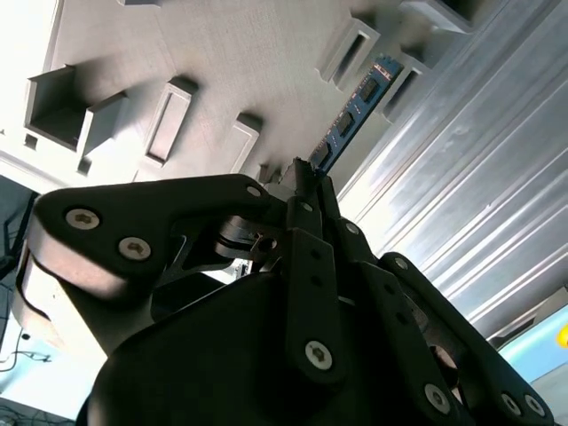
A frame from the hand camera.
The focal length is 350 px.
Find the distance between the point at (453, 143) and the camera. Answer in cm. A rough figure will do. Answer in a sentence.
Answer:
The point at (453, 143) sits 24cm from the camera.
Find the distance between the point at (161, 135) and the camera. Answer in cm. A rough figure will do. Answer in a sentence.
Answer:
The point at (161, 135) sits 23cm from the camera.
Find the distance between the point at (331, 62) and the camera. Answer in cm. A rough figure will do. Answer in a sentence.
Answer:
The point at (331, 62) sits 19cm from the camera.
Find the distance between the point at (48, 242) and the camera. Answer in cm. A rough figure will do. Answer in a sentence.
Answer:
The point at (48, 242) sits 7cm from the camera.
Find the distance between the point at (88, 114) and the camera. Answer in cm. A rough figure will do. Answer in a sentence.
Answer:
The point at (88, 114) sits 20cm from the camera.
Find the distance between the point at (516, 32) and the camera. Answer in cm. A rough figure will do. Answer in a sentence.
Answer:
The point at (516, 32) sits 20cm from the camera.
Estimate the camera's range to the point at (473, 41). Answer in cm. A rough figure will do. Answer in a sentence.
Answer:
In camera coordinates, the point at (473, 41) has a depth of 21cm.
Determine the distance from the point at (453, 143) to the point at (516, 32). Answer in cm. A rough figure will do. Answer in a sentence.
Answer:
Measured in 3D, the distance from the point at (453, 143) to the point at (516, 32) is 7cm.
